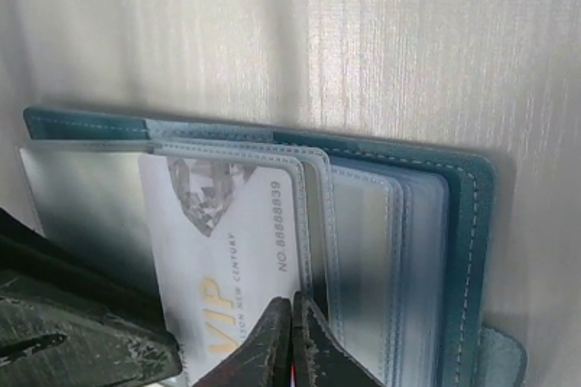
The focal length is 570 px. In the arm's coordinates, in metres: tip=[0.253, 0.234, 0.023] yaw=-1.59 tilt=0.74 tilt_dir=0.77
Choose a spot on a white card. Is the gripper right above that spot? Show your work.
White card: pixel (220, 218)
Spot straight below the gripper: (321, 288)
Error right in the image ~ -0.025 m
Error up in the image ~ 0.020 m
Image right, in the arm's axes = (cos(yaw), sin(yaw)) = (cos(-1.59), sin(-1.59)) = (-0.019, -1.000)
Image up, in the arm's axes = (-sin(yaw), cos(yaw)) = (1.000, -0.019)
Move = error right * image right + error up * image up = -0.025 * (-0.019, -1.000) + 0.020 * (1.000, -0.019) = (0.020, 0.025) m
Goal = tip + move = (0.253, 0.234) + (0.020, 0.025) = (0.273, 0.259) m
Length of the move = sqrt(0.020**2 + 0.025**2) = 0.032 m
Lined up (within 0.02 m)? 0.032 >= 0.02, so no
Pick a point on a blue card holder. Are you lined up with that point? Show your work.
Blue card holder: pixel (484, 364)
Spot straight below the gripper: (321, 288)
Error right in the image ~ 0.047 m
Error up in the image ~ -0.006 m
Image right, in the arm's axes = (cos(yaw), sin(yaw)) = (cos(-1.59), sin(-1.59)) = (-0.019, -1.000)
Image up, in the arm's axes = (-sin(yaw), cos(yaw)) = (1.000, -0.019)
Move = error right * image right + error up * image up = 0.047 * (-0.019, -1.000) + (-0.006) * (1.000, -0.019) = (-0.007, -0.047) m
Goal = tip + move = (0.253, 0.234) + (-0.007, -0.047) = (0.246, 0.187) m
Length of the move = sqrt((-0.007)**2 + (-0.047)**2) = 0.048 m
Lined up (within 0.02 m)? 0.048 >= 0.02, so no
